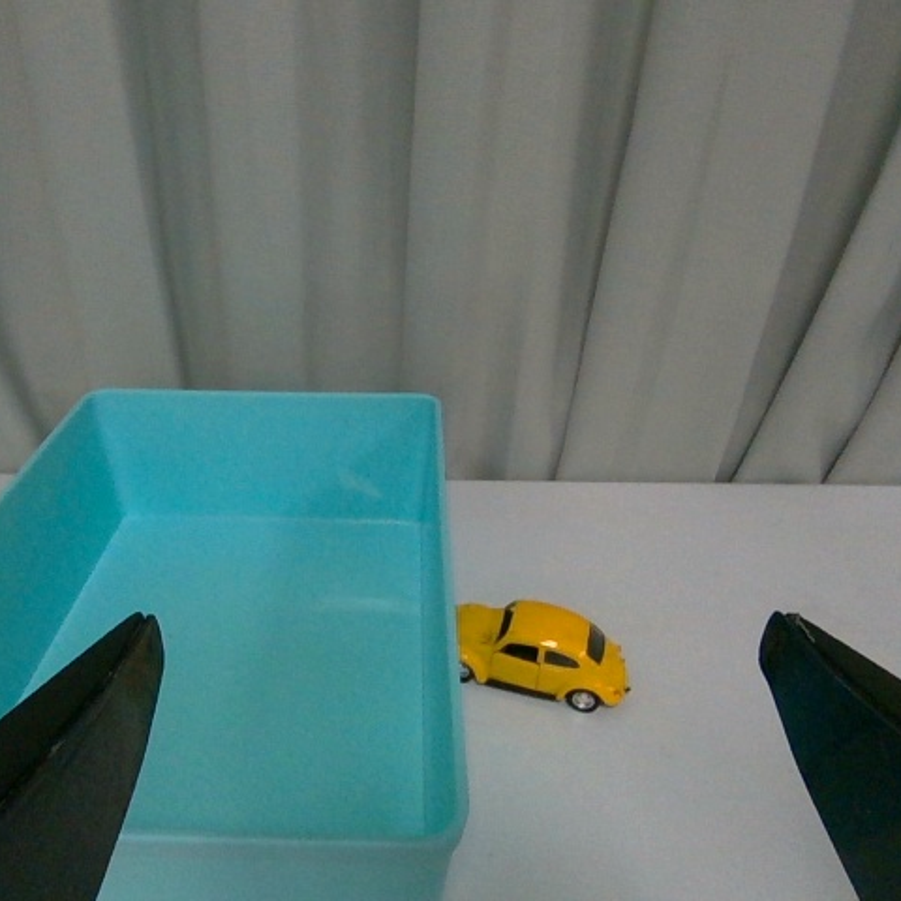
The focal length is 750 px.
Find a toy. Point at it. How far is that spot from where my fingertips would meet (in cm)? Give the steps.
Where the fingertips would meet: at (450, 619), depth ≈ 10.2 cm
Toy: at (541, 652), depth ≈ 39.9 cm
Ahead = object depth - fingertip depth = 39.9 - 10.2 = 29.7 cm
Right of the fingertips ≈ 7.5 cm
Down from the fingertips ≈ 8.0 cm
Total distance = sqrt(ahead^2 + right^2 + down^2) = sqrt(29.7^2 + 7.5^2 + 8.0^2) = 31.7 cm
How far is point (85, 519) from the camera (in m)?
0.490
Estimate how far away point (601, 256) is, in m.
0.510
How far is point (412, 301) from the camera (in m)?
0.519
